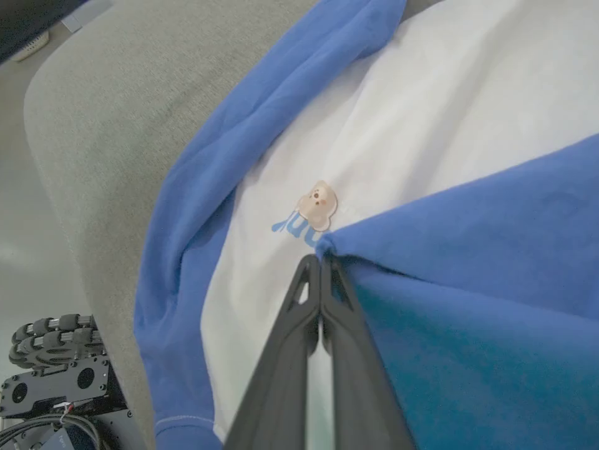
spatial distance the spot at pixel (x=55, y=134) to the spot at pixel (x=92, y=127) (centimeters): 4.4
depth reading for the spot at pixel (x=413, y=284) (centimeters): 10.8
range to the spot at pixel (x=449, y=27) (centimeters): 19.4
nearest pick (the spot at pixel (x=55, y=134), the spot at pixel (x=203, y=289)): spot at pixel (x=203, y=289)
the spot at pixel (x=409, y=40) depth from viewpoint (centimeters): 19.4
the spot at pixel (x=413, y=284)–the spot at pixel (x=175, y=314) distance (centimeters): 11.3
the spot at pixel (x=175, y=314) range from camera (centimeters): 15.4
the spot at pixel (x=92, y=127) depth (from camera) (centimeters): 24.8
